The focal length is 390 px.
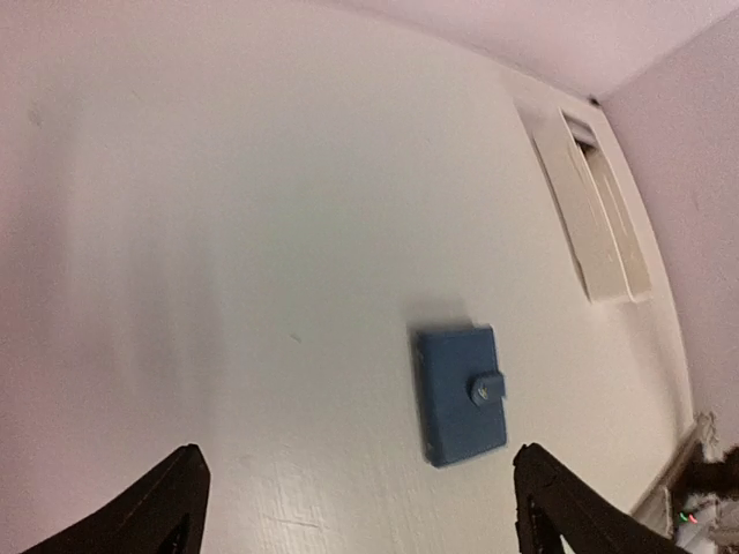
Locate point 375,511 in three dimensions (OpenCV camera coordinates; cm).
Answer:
(1.2, 17.0, 24.2)

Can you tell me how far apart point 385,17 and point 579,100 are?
0.447 meters

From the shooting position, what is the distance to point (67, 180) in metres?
0.200

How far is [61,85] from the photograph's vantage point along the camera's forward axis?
206 mm

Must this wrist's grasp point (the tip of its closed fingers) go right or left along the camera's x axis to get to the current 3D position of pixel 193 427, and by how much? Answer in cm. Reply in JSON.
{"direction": "left", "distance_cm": 9.7}

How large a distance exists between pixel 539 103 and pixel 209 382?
0.569 meters

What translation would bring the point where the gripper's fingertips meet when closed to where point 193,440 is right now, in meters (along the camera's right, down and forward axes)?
(-0.097, 0.047, 0.109)

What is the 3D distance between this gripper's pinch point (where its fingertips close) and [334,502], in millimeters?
172

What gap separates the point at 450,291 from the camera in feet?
1.063

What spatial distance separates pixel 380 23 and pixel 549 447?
490mm

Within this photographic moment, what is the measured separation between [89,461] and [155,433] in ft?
0.148

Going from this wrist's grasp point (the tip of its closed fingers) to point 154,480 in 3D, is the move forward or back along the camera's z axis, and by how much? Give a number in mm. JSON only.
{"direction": "back", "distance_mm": 22}

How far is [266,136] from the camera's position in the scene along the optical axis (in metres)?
0.278

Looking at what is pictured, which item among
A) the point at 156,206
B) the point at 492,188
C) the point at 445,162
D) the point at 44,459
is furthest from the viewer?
the point at 492,188

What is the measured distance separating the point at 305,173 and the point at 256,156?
0.127 feet

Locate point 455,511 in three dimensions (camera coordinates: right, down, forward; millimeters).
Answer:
(78, 196, 272)

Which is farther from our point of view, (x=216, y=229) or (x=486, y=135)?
(x=486, y=135)

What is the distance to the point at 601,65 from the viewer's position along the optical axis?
617 millimetres

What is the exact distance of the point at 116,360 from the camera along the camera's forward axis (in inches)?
7.59

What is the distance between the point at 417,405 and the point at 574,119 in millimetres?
430

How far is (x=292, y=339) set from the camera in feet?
0.816

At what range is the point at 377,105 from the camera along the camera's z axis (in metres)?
0.342

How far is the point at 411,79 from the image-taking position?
0.379 metres

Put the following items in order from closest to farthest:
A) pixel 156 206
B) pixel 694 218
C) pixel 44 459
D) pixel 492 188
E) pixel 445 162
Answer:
pixel 44 459 < pixel 156 206 < pixel 445 162 < pixel 492 188 < pixel 694 218

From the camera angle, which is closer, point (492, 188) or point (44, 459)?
point (44, 459)

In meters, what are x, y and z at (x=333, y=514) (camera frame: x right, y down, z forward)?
(-0.017, 0.163, 0.228)

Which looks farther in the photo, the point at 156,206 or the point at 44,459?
the point at 156,206
